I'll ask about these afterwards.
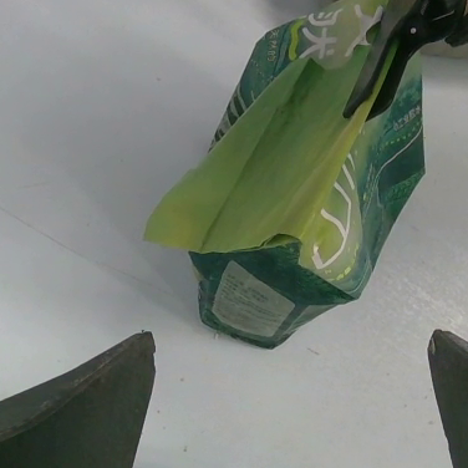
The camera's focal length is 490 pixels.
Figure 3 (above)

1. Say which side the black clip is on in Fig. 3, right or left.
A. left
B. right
B
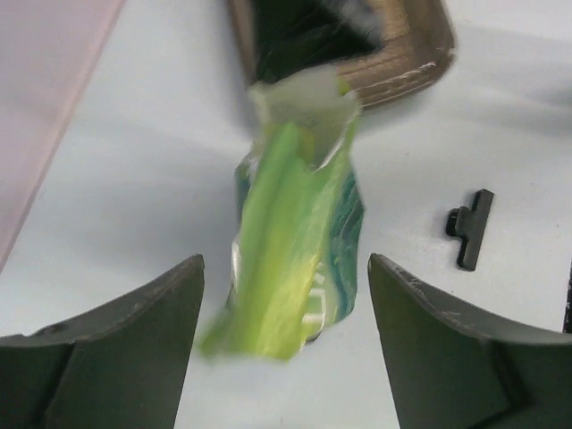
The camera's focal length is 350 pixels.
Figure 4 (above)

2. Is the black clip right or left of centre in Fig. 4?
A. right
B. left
A
